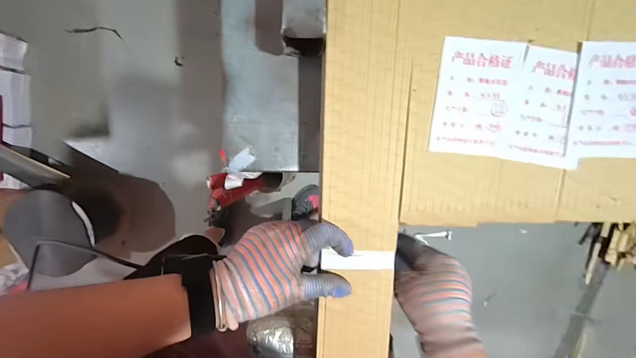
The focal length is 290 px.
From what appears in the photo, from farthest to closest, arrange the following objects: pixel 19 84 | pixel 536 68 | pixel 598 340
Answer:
pixel 598 340 → pixel 19 84 → pixel 536 68

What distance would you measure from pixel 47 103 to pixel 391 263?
147.8cm

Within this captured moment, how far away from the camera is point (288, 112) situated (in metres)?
0.345

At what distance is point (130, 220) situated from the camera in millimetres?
1188

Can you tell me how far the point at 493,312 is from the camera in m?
1.250

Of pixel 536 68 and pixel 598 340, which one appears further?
pixel 598 340

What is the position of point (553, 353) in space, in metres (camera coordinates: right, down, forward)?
(0.954, 0.710, 1.233)

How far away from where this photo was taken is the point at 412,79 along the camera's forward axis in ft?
0.927

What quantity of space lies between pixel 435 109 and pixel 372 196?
0.338ft

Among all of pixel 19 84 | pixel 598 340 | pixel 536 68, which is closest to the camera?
pixel 536 68

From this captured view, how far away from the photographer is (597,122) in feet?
0.953

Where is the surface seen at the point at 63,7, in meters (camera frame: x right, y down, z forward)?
(-0.984, -0.663, 1.100)

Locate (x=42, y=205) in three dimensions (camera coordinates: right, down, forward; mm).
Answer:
(-923, 88, 945)

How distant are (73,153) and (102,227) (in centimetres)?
31.9

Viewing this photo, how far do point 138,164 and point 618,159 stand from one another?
1.332 metres

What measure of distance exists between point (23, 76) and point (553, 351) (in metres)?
2.355

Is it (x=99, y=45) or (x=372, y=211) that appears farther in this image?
(x=99, y=45)

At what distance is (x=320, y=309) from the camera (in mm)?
326

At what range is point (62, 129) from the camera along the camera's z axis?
115.3 cm

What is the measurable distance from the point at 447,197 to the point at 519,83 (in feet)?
0.408

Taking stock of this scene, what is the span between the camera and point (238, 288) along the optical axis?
0.878 ft

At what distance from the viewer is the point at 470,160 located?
0.296 meters

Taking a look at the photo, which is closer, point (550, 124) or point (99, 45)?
point (550, 124)
